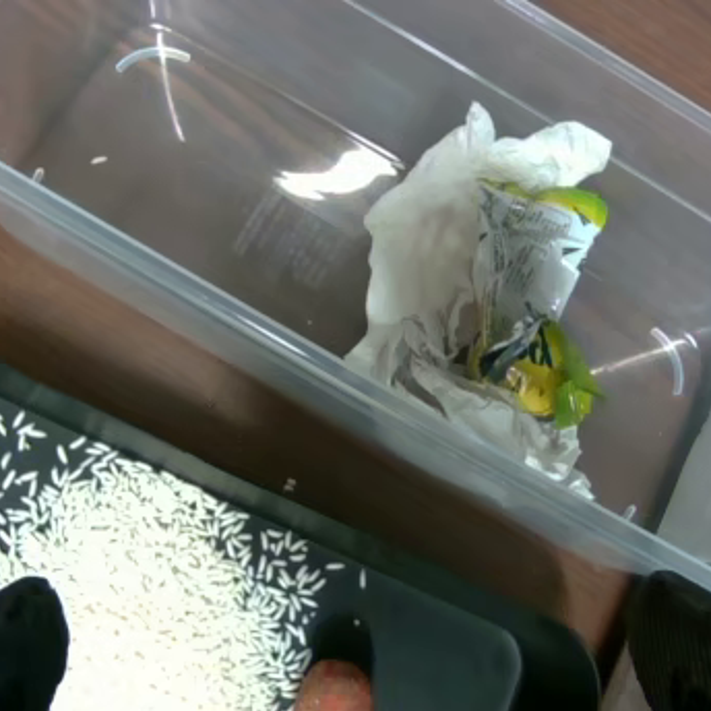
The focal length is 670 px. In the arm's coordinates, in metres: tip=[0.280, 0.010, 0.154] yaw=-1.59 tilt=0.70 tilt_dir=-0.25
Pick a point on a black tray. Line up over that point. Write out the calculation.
Black tray: at (445, 654)
Spot straight below the gripper: (256, 556)
Error right in the image: about 0.073 m
Error up in the image: about -0.037 m
Image right, in the arm's axes = (cos(yaw), sin(yaw)) = (cos(-1.59), sin(-1.59)) = (-0.019, -1.000)
Image up, in the arm's axes = (-sin(yaw), cos(yaw)) = (1.000, -0.019)
Move = error right * image right + error up * image up = 0.073 * (-0.019, -1.000) + (-0.037) * (1.000, -0.019) = (-0.038, -0.072) m
New position = tip + move = (0.280, 0.010) + (-0.038, -0.072) = (0.242, -0.062) m
Distance to move = sqrt((-0.038)^2 + (-0.072)^2) = 0.081 m
Lined up before the move (within 0.02 m)? 0.081 >= 0.02, so no
